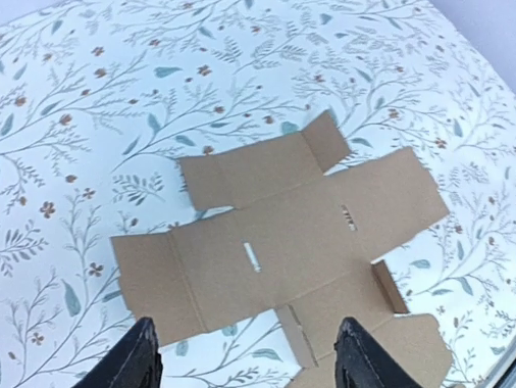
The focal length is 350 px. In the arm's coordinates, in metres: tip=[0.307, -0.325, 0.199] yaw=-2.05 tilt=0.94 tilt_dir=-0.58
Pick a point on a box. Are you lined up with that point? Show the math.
Box: pixel (298, 242)
Where the gripper would land if it went straight down: (213, 333)
Offset right in the picture ≈ 0.077 m
Offset up in the picture ≈ 0.085 m
Picture right, in the arm's axes = (cos(yaw), sin(yaw)) = (cos(-2.05), sin(-2.05)) = (-0.461, -0.887)
Picture up, in the arm's axes = (-sin(yaw), cos(yaw)) = (0.887, -0.461)
Move = offset right × picture right + offset up × picture up = 0.077 × (-0.461, -0.887) + 0.085 × (0.887, -0.461) = (0.040, -0.107) m
Target = tip + move = (0.307, -0.325) + (0.040, -0.107) = (0.347, -0.432) m
Distance to move = √(0.040² + (-0.107)²) = 0.114 m
Lined up (within 0.02 m)? 0.114 ≥ 0.02, so no
